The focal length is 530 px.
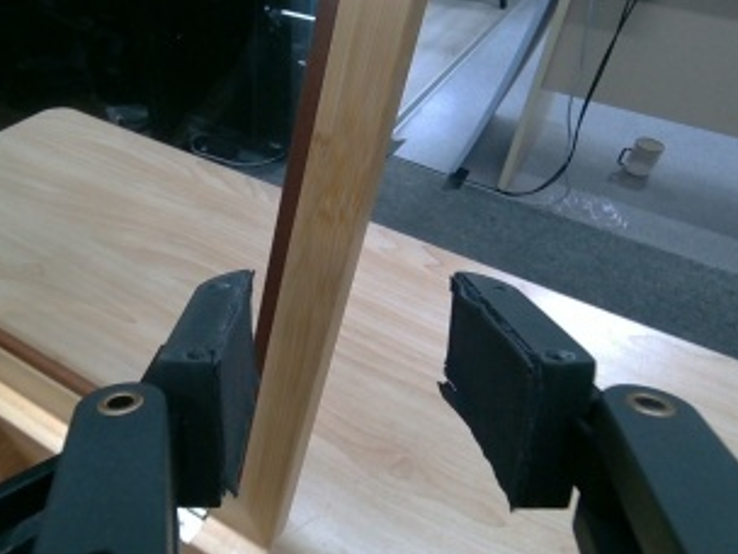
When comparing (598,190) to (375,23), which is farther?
(598,190)

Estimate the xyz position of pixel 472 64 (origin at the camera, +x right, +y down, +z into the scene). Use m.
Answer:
(0.440, -0.923, 2.359)

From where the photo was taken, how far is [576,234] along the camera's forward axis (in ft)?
5.145

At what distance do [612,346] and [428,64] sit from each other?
2.164 m

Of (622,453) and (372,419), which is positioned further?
(372,419)

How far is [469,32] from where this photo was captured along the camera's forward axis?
262.8cm

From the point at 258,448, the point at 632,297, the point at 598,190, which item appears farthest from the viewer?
the point at 598,190

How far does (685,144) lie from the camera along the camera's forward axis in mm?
1996

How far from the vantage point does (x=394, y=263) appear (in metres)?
0.423

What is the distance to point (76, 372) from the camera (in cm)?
21.8

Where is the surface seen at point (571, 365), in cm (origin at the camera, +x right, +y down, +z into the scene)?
(2.7, 1.2, 7.4)

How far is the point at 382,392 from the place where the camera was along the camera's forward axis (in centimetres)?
33.5

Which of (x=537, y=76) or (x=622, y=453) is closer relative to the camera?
(x=622, y=453)

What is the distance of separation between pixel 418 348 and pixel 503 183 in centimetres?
140.1

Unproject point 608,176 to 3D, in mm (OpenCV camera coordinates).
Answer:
(766, -326, 1803)

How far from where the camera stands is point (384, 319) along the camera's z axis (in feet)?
1.245

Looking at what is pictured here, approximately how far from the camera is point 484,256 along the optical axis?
4.802ft

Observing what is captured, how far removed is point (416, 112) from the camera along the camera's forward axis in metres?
2.013

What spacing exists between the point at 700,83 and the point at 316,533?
1.426 metres

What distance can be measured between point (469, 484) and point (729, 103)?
1.375 metres

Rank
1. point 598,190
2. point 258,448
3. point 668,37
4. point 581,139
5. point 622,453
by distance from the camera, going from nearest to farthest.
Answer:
point 622,453 → point 258,448 → point 668,37 → point 598,190 → point 581,139

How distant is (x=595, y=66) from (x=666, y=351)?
117.6cm

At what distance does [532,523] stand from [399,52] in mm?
254
